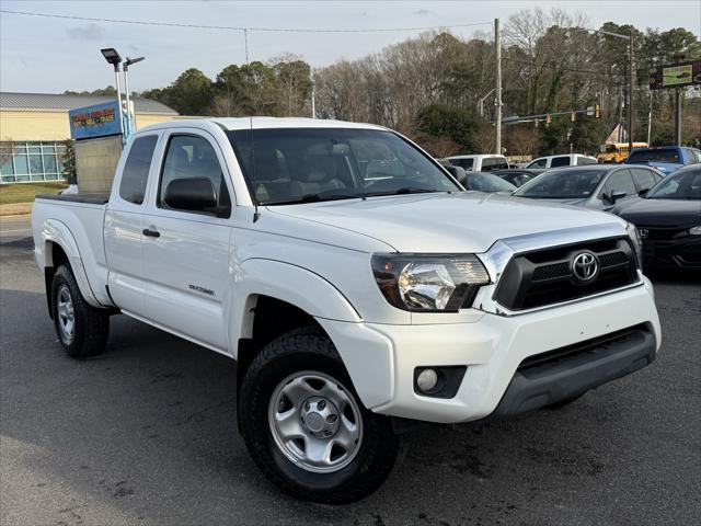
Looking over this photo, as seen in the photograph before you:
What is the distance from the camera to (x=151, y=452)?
13.0ft

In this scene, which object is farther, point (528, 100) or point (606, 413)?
point (528, 100)

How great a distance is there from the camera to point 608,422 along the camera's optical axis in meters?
4.12

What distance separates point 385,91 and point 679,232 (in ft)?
191

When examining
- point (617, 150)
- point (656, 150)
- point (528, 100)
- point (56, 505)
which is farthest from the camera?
point (528, 100)

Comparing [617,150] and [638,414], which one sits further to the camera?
[617,150]

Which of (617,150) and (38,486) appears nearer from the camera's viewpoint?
(38,486)

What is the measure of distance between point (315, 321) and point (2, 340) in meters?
4.89

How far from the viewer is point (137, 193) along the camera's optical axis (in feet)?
15.8

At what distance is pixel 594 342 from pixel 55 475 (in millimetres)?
2976

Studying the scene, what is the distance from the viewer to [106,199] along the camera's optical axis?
5.26m

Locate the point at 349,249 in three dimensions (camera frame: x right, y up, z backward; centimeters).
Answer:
(0, 6, -297)

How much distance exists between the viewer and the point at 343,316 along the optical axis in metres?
2.93

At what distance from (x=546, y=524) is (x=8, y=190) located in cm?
4418

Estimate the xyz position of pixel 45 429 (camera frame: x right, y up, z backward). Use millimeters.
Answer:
(-2005, -1090, -4371)

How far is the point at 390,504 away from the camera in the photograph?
3.25 metres

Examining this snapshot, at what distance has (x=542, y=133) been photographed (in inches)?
2569

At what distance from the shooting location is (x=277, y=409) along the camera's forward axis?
3355 millimetres

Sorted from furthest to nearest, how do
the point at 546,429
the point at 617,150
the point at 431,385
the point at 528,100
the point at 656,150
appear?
the point at 528,100 > the point at 617,150 > the point at 656,150 > the point at 546,429 > the point at 431,385

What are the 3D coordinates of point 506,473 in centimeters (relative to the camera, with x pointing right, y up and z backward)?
(83, -112, -353)

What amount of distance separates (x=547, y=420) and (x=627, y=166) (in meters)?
8.41

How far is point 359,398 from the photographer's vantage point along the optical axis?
2.93 m

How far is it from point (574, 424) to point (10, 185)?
47.8m
